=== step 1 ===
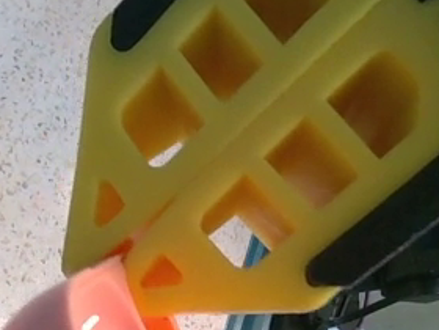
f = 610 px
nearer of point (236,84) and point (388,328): point (236,84)
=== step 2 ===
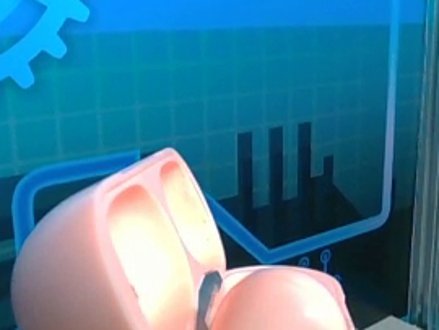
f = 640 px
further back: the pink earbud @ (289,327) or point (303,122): point (303,122)
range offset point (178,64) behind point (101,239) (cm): 54
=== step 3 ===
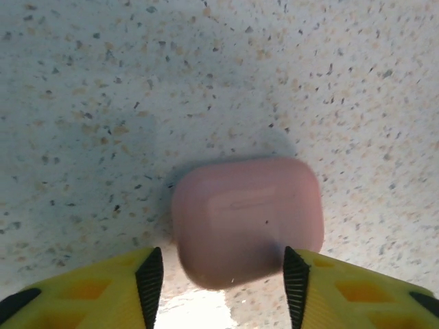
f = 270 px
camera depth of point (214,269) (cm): 9
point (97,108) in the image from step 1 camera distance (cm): 9
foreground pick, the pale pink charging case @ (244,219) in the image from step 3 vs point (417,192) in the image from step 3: pale pink charging case @ (244,219) in the image from step 3
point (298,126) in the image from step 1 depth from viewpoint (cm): 8
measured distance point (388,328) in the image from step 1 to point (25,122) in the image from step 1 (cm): 49
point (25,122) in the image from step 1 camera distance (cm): 34
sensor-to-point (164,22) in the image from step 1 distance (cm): 9
